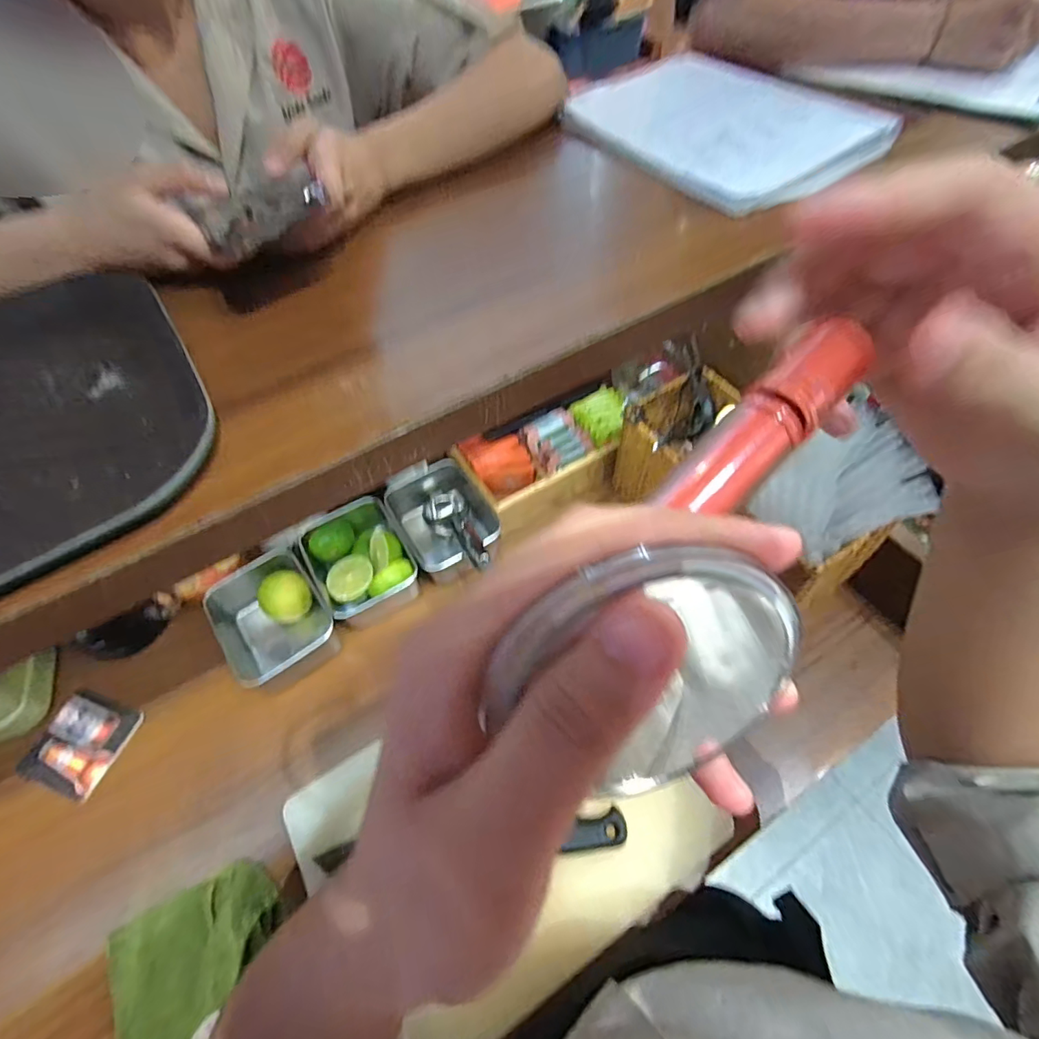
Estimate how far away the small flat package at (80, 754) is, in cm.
53.1
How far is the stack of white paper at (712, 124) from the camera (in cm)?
48.4
